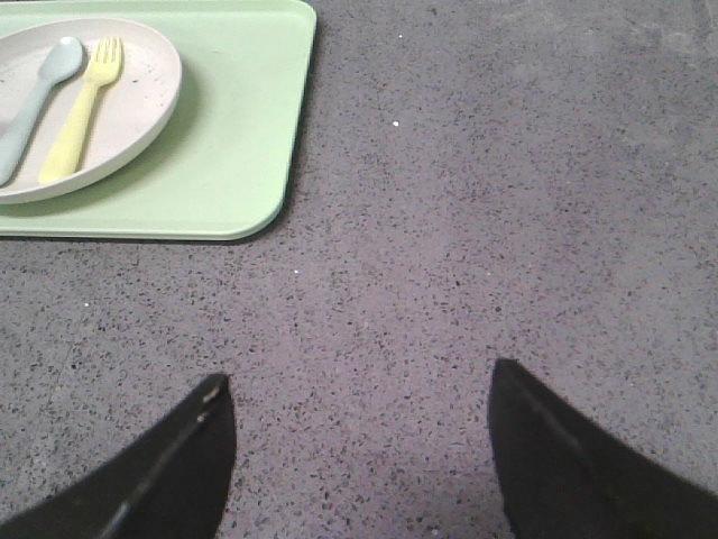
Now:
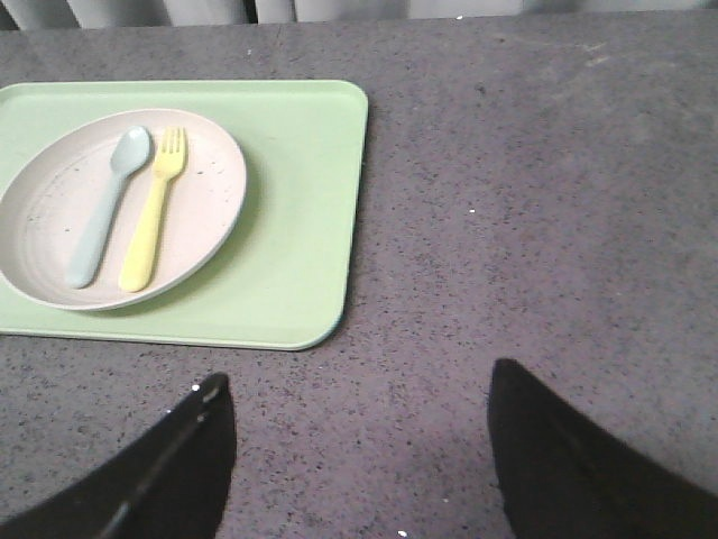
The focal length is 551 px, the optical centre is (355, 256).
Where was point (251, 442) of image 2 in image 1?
[179, 330]
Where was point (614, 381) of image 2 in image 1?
[564, 261]
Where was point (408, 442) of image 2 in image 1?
[349, 324]
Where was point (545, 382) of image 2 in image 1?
[494, 264]
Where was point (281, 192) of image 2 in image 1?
[221, 99]
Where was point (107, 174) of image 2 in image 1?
[34, 83]
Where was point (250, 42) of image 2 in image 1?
out of view
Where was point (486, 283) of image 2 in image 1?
[434, 178]
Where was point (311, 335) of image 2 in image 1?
[247, 226]
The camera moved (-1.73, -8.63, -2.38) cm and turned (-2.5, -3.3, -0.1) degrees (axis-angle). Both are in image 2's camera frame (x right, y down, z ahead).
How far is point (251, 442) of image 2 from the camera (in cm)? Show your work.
In image 1: (179, 330)
Lens distortion: small
Without the rotation = (179, 330) rotated by (2.5, 3.3, 0.1) degrees = (214, 304)
Disparity in y = 304 − 442 = -138 px
Pixels from centre = 304 − 256 = 48 px
Depth = (focal length × move down − pixels from centre × move ahead) / disparity = (551 × (-8.63) − 48 × (-2.38)) / (-138) = (-4755.13 − (-114.24)) / (-138) = -4640.89 / (-138) = 33.6 cm
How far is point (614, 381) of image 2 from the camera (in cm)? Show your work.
In image 1: (564, 261)
Lens distortion: small
Without the rotation = (564, 261) rotated by (2.5, 3.3, 0.1) degrees = (601, 237)
Disparity in y = 237 − 381 = -144 px
Pixels from centre = 237 − 256 = -19 px
Depth = (focal length × move down − pixels from centre × move ahead) / disparity = (551 × (-8.63) − (-19) × (-2.38)) / (-144) = (-4755.13 − 45.22) / (-144) = -4800.35 / (-144) = 33.3 cm
